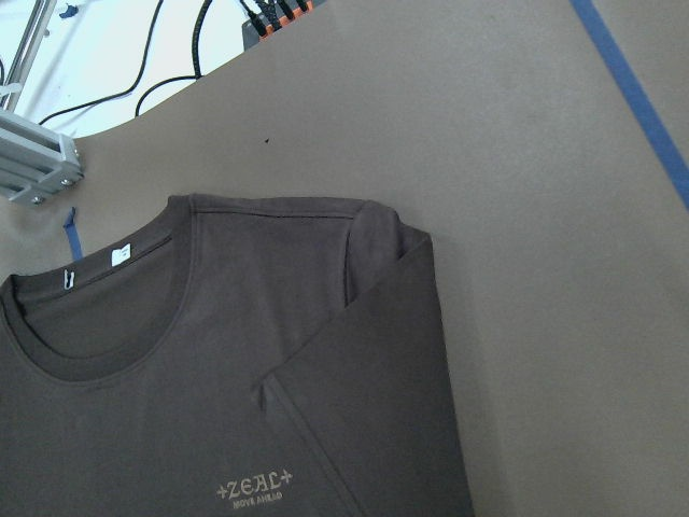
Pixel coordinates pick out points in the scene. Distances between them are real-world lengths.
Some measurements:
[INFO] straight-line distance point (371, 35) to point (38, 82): 496 millimeters.
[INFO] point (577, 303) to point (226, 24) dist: 446 millimeters.
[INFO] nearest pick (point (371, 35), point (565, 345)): Point (565, 345).
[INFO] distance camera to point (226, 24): 522 millimeters.
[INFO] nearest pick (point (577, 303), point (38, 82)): Point (577, 303).
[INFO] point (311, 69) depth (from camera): 358 millimeters.
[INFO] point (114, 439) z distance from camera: 359 millimeters.
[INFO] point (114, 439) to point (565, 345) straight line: 311 millimeters.
